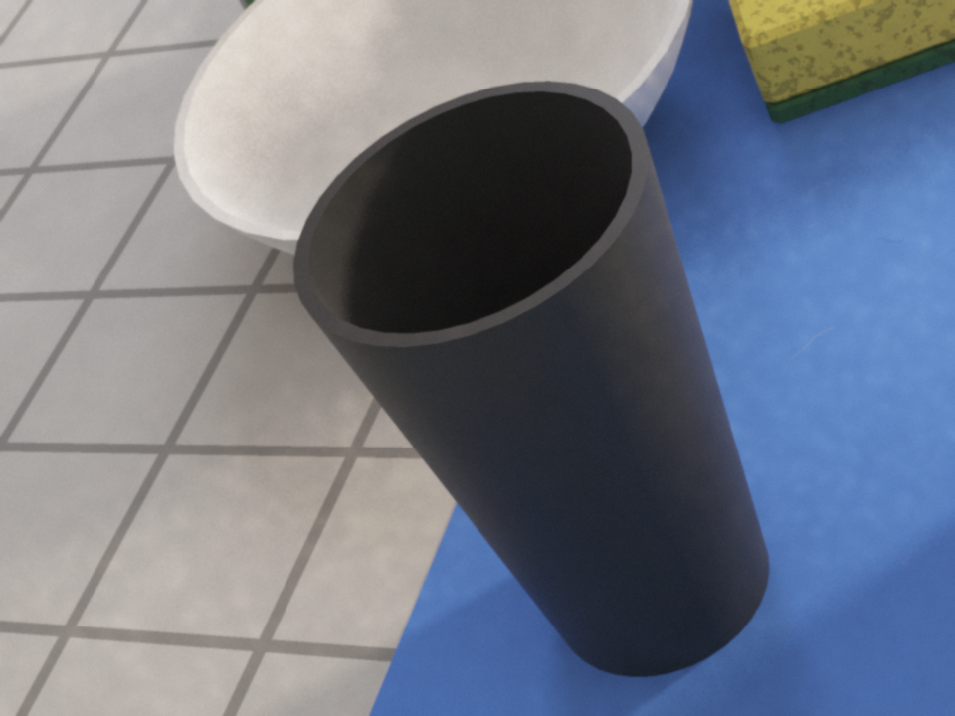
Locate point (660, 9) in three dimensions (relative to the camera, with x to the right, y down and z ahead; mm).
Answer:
(48, -92, 530)

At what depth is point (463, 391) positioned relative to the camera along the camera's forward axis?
1.113 ft

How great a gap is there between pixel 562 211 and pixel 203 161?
0.176 metres

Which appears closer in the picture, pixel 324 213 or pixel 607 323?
pixel 607 323

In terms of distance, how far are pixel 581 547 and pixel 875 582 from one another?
2.66 inches

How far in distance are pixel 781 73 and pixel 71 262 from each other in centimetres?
22.1

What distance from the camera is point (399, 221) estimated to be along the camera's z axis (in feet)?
1.254

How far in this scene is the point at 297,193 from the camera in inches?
21.69

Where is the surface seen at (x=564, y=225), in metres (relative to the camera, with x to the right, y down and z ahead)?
(0.017, -0.026, 0.390)

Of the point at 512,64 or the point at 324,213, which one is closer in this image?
the point at 324,213

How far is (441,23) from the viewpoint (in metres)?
0.581

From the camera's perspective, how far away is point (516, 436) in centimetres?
34.8

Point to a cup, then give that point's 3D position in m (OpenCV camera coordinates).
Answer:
(554, 378), at (0.013, 0.003, 0.339)

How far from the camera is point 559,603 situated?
1.287ft

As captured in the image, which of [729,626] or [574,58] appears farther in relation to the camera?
[574,58]

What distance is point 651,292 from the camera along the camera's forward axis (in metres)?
0.344

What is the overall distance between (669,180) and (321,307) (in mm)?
187

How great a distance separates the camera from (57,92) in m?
0.670
